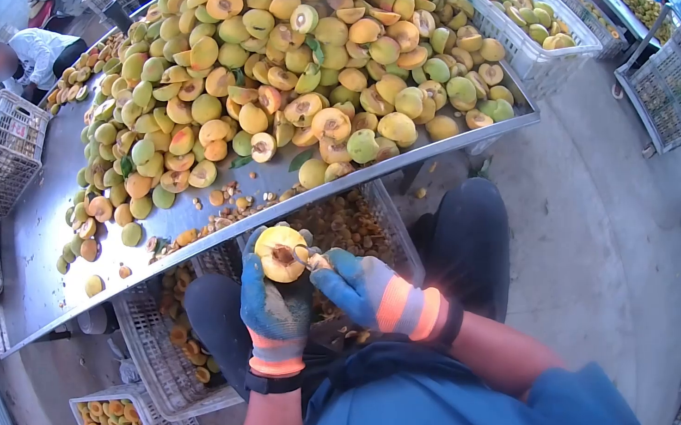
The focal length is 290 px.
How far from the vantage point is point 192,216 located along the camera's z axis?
1.727ft

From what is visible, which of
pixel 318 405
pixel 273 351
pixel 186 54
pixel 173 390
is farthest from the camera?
pixel 173 390

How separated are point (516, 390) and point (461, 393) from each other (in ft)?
0.331

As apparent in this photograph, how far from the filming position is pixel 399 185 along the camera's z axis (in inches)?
39.04

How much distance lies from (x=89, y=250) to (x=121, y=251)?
0.408 ft

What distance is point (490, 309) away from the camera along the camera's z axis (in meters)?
0.387

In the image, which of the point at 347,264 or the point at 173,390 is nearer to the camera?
the point at 347,264

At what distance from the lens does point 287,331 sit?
0.317 meters

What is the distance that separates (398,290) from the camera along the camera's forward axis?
321 mm

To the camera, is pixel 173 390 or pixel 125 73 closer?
pixel 125 73

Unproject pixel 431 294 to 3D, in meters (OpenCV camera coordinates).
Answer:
(0.113, 0.100, 0.330)

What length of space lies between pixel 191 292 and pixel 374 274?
1.006ft

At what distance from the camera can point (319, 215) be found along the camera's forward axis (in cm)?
88.1

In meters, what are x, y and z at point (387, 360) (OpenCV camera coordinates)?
(0.077, 0.231, 0.400)

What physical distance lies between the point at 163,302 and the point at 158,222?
1.602 ft

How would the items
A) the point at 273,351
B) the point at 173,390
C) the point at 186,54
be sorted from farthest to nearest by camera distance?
the point at 173,390, the point at 186,54, the point at 273,351

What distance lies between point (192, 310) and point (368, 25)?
0.613m

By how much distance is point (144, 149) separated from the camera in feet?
1.564

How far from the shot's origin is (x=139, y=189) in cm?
51.5

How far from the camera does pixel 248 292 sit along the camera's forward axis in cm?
31.1

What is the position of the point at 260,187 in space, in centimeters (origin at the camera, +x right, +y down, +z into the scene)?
(-15.4, -4.9, 53.3)

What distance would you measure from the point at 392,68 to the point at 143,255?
68.4cm
